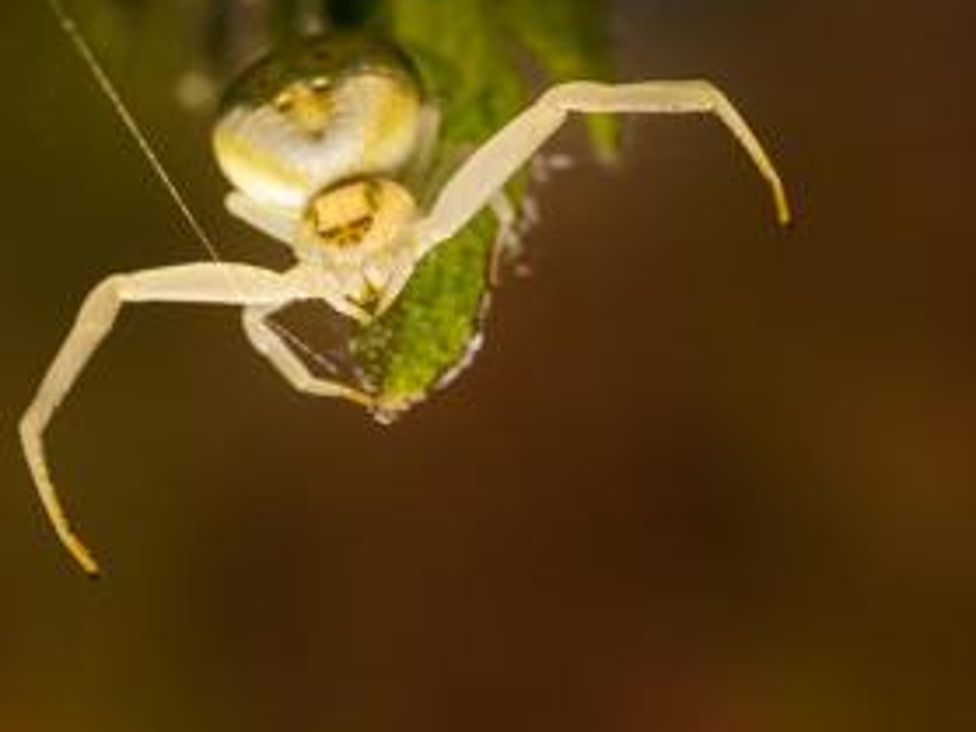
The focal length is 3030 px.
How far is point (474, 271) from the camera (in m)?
0.07
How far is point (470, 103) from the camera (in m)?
0.06
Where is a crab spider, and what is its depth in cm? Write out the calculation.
Pixel: (344, 204)
Endpoints: (22, 415), (708, 85)
Span in pixels = √((708 − 22)² + (415 − 85)²) = 761 px
Actual span ≈ 1.9 cm
Distance = focal length × actual span / span in pixels = 3030 × 1.9 / 761 = 7.6 cm
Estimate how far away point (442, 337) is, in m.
0.06
